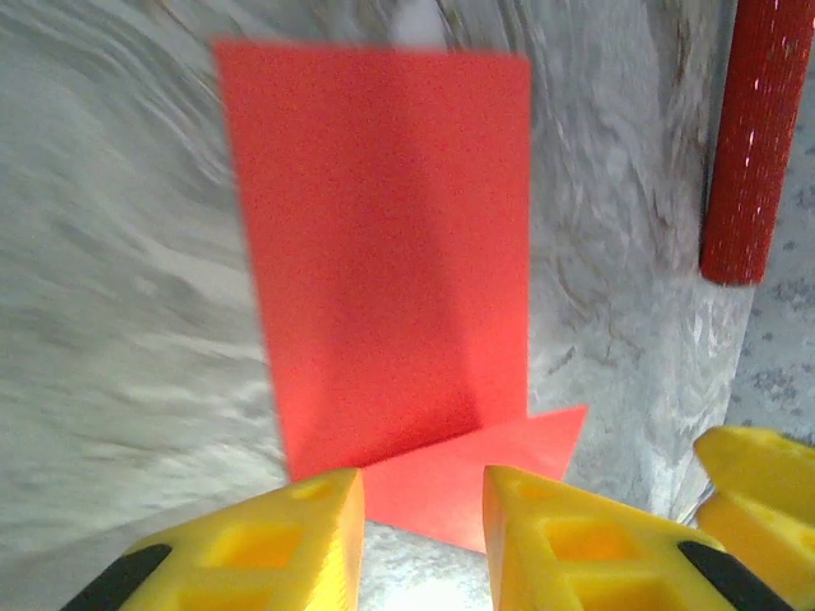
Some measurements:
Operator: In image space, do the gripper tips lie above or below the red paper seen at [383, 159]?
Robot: below
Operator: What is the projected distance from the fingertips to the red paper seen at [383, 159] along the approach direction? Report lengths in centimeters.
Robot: 5.8 cm
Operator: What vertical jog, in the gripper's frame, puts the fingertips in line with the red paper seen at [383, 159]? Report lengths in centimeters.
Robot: up: 5.1 cm
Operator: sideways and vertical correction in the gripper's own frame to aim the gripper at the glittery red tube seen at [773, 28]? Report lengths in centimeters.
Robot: right: 19.4 cm and up: 9.2 cm
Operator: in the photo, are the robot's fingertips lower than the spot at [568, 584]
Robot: no
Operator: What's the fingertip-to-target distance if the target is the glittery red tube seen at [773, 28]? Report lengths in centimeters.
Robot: 32.6 cm
